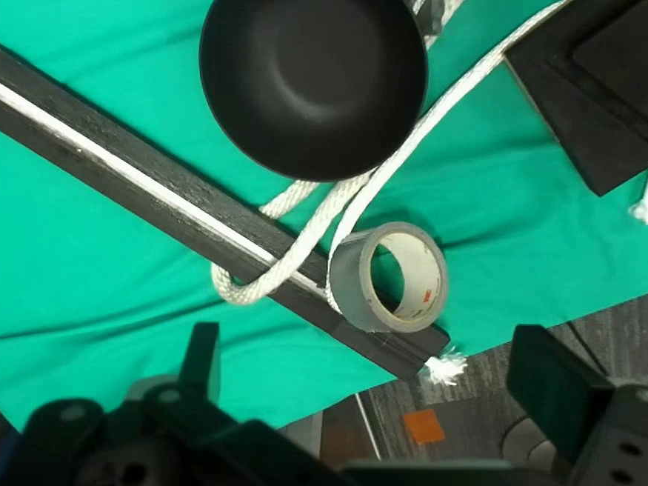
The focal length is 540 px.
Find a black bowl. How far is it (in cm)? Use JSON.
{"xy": [314, 89], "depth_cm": 47.2}
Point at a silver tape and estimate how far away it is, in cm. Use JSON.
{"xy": [352, 281], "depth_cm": 46.8}
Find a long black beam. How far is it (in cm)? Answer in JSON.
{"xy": [114, 160], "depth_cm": 50.3}
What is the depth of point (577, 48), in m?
0.43
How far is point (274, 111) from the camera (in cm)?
47.7
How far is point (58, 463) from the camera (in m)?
0.09
